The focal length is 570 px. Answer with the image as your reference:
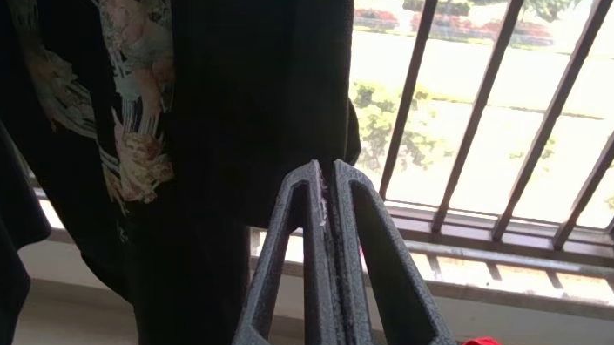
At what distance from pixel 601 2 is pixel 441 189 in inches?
17.54

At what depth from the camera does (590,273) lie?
1210 mm

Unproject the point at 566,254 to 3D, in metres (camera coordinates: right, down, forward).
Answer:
(0.533, 0.171, 1.188)

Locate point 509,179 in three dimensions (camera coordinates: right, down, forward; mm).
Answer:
(405, 16, 1160)

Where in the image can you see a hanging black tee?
[135, 57]

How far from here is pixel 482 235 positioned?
1.192 m

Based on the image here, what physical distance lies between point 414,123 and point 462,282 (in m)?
0.347

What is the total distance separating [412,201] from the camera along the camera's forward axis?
121.7 cm

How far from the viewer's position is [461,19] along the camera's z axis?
939 millimetres

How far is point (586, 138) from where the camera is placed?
1.084m

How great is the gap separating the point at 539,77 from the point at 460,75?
13.2 cm

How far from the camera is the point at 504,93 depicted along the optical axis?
3.361 ft

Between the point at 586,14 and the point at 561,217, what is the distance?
47.2 cm

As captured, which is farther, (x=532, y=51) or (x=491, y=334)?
(x=491, y=334)

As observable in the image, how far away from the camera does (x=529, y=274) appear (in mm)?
1197

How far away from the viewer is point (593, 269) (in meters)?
1.205

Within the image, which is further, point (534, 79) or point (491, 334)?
point (491, 334)
